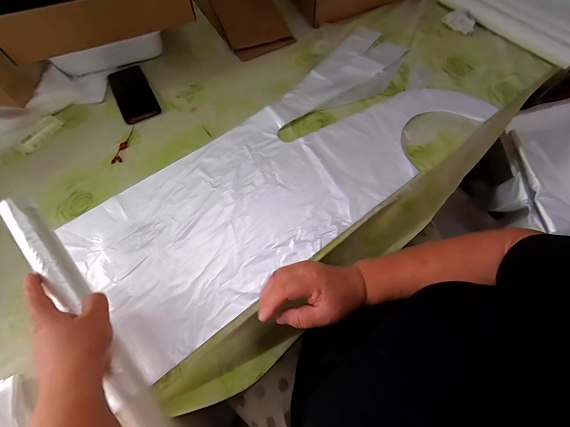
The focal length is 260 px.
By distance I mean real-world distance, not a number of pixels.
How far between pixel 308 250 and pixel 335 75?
1.383ft

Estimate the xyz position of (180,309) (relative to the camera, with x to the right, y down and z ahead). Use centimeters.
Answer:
(-15.9, 14.6, 40.4)

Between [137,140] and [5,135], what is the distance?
9.36 inches

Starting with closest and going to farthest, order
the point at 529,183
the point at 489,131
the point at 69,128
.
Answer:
the point at 69,128 → the point at 489,131 → the point at 529,183

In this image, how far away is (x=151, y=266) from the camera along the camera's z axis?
0.434m

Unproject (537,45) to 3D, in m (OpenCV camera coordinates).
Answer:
(0.597, -0.397, 0.623)

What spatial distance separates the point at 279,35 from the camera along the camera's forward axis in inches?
25.58

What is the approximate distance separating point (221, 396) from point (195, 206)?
0.317 m

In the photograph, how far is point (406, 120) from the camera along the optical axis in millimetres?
554

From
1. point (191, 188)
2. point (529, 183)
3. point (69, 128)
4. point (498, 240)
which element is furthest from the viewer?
point (529, 183)

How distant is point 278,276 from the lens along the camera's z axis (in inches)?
13.45

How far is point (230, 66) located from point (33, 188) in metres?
0.471

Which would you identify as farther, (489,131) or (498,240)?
(489,131)

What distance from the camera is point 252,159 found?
51.9cm

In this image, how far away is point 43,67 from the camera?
0.562m

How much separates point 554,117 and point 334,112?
3.071 feet

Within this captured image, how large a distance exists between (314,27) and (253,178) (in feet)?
1.476

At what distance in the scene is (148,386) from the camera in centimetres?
34.7

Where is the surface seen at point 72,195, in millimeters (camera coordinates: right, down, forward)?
(-392, -34, 489)

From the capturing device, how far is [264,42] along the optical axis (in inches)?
25.04

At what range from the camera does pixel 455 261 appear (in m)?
0.329

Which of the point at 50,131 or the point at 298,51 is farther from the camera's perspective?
the point at 298,51

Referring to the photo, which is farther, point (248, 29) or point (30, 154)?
point (248, 29)
